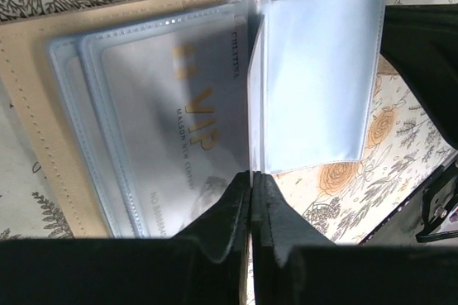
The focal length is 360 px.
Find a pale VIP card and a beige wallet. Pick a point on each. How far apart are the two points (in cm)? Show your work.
Pale VIP card: at (175, 73), depth: about 13.3 cm
Beige wallet: at (16, 40), depth: about 10.0 cm
Gap across the image: about 3.8 cm
Depth gap = 13.3 - 10.0 = 3.3 cm
Straight-line distance = sqrt(gap across the image^2 + depth gap^2) = sqrt(3.8^2 + 3.3^2) = 5.0 cm
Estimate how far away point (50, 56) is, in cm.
10.5
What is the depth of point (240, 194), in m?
0.112
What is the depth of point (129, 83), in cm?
12.4
